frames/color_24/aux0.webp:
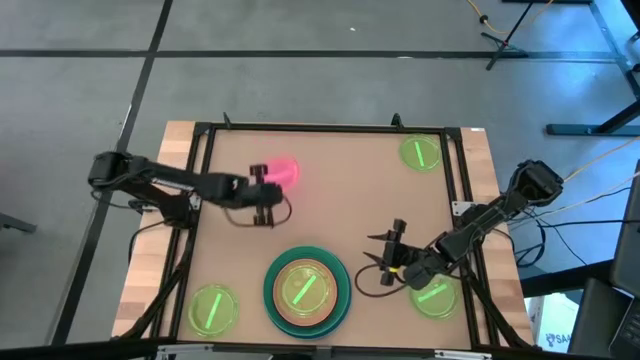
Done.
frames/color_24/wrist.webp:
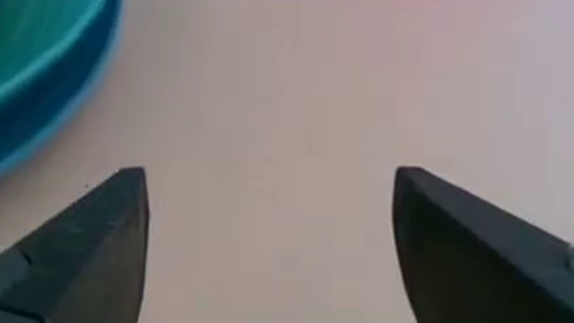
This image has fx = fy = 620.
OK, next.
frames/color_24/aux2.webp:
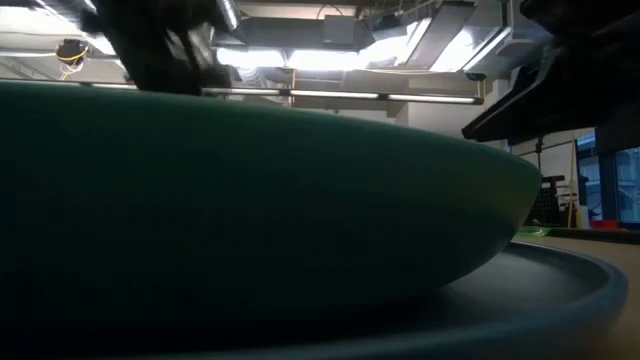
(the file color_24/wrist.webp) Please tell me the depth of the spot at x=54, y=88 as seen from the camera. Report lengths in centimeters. 20.0 centimetres.
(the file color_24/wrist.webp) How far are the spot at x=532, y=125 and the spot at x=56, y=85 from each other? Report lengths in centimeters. 22.8 centimetres.
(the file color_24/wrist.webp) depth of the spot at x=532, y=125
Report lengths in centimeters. 31.9 centimetres.
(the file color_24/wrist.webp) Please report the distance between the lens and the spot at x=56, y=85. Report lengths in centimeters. 20.1 centimetres.
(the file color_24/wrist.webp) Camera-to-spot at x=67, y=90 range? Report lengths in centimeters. 20.4 centimetres.
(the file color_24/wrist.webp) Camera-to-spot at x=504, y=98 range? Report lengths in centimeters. 32.3 centimetres.
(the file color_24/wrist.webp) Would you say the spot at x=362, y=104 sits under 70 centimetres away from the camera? Yes.
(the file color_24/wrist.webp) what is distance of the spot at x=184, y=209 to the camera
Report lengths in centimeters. 22.0 centimetres.
